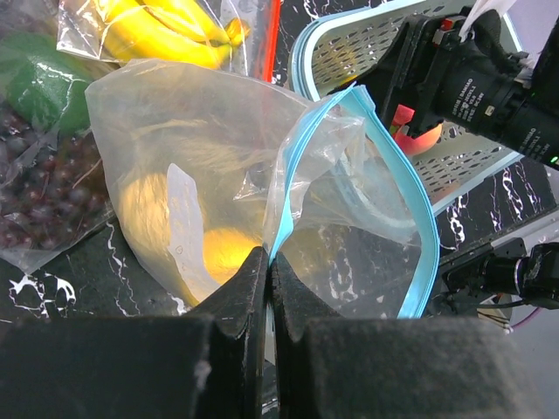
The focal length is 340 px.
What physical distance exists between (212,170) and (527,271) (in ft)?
1.641

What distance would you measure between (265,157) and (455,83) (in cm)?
16.8

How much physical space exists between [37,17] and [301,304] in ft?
1.055

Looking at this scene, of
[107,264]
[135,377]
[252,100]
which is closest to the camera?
[135,377]

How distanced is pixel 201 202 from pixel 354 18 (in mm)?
221

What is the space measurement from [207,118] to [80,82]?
141 millimetres

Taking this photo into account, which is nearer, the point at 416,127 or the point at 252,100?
the point at 252,100

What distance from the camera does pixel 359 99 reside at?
153mm

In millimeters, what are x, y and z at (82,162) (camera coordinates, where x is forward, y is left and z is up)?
(306, 172, 44)

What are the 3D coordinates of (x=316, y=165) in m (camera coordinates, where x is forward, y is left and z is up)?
(0.165, -0.021, 0.022)

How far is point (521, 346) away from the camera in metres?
0.595

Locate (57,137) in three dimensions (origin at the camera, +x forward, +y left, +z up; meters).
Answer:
(0.285, 0.182, 0.063)

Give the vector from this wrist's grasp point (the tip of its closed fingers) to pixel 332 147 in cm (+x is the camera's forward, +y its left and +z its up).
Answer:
(1.6, -3.0, 5.0)

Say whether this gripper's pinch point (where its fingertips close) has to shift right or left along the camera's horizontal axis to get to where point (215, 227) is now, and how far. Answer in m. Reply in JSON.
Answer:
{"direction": "left", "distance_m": 0.032}

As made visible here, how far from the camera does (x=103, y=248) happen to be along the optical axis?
358mm

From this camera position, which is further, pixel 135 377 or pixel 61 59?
pixel 61 59

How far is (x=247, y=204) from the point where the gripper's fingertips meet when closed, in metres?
0.049

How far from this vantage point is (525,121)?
0.232 m

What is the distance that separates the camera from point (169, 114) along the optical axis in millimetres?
223

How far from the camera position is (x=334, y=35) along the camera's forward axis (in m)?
0.299

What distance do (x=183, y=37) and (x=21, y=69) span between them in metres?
0.137

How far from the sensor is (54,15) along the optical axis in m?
0.269

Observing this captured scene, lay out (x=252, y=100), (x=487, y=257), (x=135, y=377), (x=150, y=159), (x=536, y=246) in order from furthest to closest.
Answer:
(x=487, y=257), (x=536, y=246), (x=150, y=159), (x=252, y=100), (x=135, y=377)

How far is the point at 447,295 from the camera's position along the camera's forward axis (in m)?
0.535

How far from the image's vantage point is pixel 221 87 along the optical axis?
0.668ft

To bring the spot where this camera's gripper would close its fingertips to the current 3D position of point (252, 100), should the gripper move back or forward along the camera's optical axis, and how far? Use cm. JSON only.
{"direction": "forward", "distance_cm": 4.3}

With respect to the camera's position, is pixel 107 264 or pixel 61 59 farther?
pixel 107 264
